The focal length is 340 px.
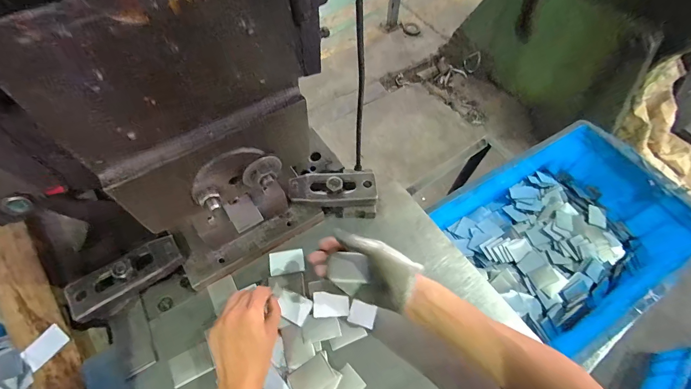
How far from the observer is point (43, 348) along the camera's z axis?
1.425 ft

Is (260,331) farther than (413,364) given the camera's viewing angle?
No

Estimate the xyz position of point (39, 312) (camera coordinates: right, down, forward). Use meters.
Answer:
(-0.408, 0.157, 0.452)

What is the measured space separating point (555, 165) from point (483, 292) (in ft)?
1.618

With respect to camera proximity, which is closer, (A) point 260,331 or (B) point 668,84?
(A) point 260,331

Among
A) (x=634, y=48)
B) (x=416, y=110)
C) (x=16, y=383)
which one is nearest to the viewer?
(x=16, y=383)

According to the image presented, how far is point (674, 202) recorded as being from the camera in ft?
2.077

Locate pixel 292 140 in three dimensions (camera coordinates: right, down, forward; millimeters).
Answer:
(-90, -92, 578)

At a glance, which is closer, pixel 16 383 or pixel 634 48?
pixel 16 383

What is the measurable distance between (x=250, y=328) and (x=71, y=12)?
0.299m

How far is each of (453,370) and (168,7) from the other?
0.455 meters

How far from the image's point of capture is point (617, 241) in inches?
27.95

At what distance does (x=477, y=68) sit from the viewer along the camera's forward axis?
1887 millimetres

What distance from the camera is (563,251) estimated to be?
674mm

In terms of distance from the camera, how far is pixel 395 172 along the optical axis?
1548 mm

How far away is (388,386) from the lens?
41.6 centimetres

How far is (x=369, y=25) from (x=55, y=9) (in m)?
2.304

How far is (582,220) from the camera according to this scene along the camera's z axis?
2.341 feet

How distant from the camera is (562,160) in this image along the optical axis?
2.579 feet

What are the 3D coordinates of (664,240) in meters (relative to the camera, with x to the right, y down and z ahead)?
(0.634, 0.091, 0.675)

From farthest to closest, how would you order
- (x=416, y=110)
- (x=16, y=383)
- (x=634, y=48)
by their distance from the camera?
(x=416, y=110) > (x=634, y=48) > (x=16, y=383)

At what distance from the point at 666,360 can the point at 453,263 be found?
3.818 ft

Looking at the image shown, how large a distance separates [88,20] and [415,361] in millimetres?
447
